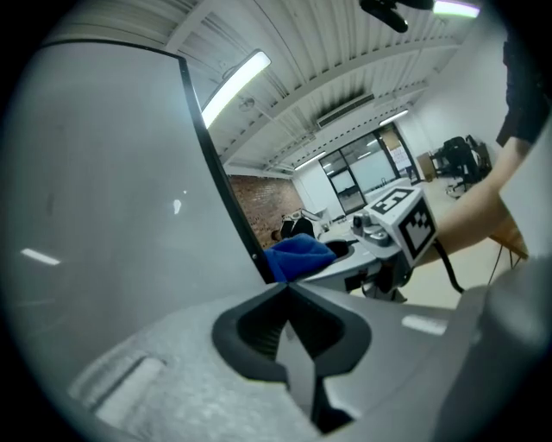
Along the camera's viewing axis, the cloth near (x=297, y=256) is 0.5 feet out.
Measured point to point, point (x=299, y=143) and the cloth near (x=297, y=256) are 11.7 feet apart.
For point (x=403, y=244) versus point (x=236, y=148), the deeper object is point (x=236, y=148).
The range from the camera to point (x=299, y=143) is 10.0 feet.
In the depth comparison of point (x=273, y=110) and point (x=386, y=168), the closer one is point (x=273, y=110).
